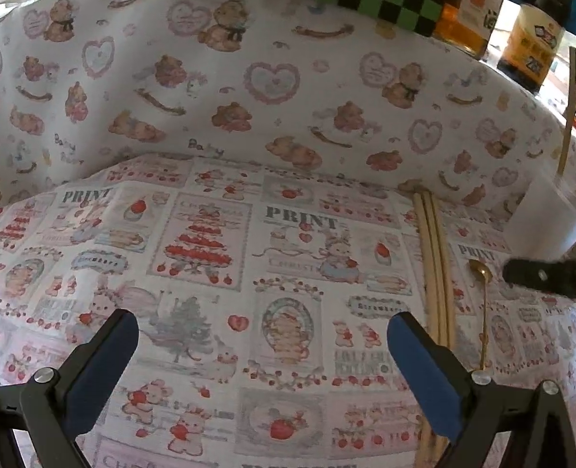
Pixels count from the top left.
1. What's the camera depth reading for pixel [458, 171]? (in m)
~0.252 metres
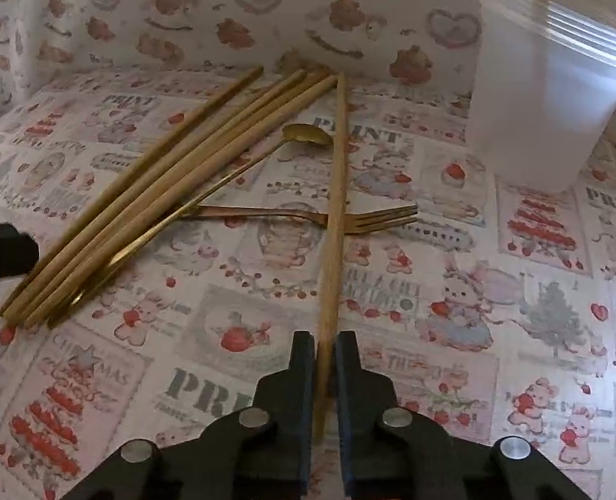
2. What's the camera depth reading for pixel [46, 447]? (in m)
~0.105 metres
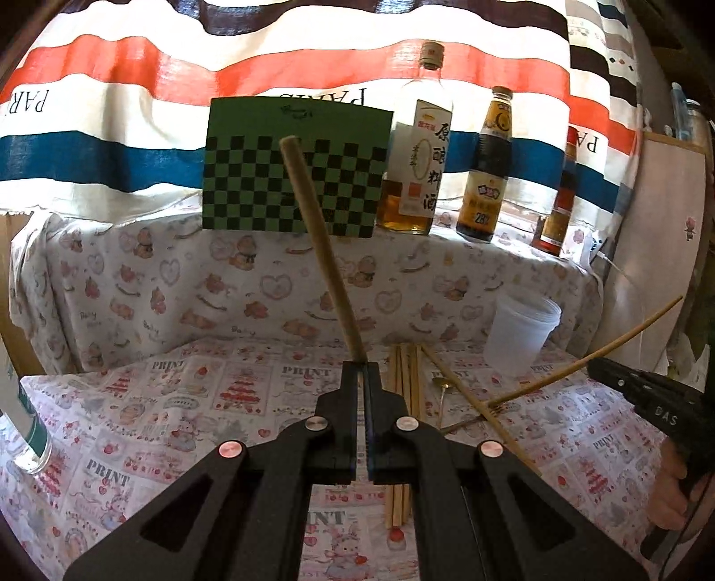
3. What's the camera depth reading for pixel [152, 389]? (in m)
~0.232 metres
